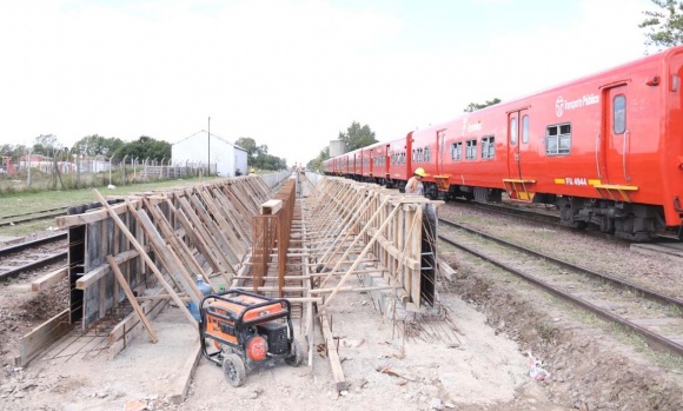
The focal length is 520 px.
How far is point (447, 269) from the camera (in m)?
6.889
